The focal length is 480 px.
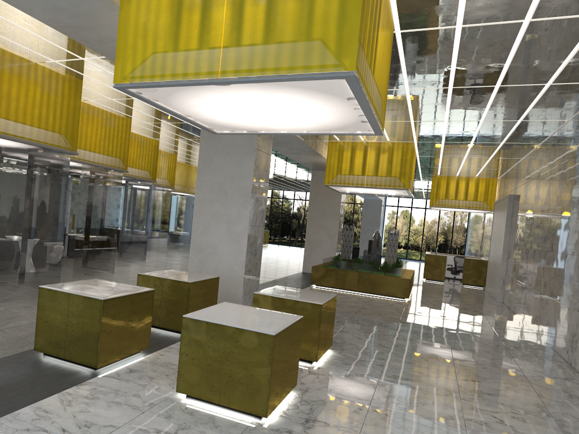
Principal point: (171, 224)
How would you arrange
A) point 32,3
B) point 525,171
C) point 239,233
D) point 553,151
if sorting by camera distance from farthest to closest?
1. point 525,171
2. point 553,151
3. point 239,233
4. point 32,3

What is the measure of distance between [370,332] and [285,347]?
6.53 meters

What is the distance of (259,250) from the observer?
13481 mm

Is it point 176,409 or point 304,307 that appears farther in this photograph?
point 304,307

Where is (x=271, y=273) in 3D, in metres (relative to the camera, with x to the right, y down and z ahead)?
(4.74, 2.38, 23.17)

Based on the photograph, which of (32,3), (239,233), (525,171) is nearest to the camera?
(32,3)

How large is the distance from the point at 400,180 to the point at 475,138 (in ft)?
8.97

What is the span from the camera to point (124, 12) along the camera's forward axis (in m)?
6.38

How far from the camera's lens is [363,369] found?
8.76m

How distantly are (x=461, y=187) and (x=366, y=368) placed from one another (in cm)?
2187

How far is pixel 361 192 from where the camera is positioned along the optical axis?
21252 millimetres

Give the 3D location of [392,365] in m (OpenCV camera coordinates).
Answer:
(4.18, 2.70, 9.19)

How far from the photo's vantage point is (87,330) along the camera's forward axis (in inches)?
288

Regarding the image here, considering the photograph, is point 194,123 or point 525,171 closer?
point 194,123

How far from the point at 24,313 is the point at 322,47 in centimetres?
832

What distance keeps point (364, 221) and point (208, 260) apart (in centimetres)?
3624

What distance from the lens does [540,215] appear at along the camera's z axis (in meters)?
15.0

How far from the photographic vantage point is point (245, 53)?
5570 millimetres

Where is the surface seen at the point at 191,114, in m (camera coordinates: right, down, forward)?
(0.32, -1.79, 7.85)

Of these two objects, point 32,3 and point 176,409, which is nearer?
point 176,409

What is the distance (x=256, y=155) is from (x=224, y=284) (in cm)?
350

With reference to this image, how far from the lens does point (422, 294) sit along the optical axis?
20662 millimetres

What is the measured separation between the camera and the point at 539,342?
41.7ft
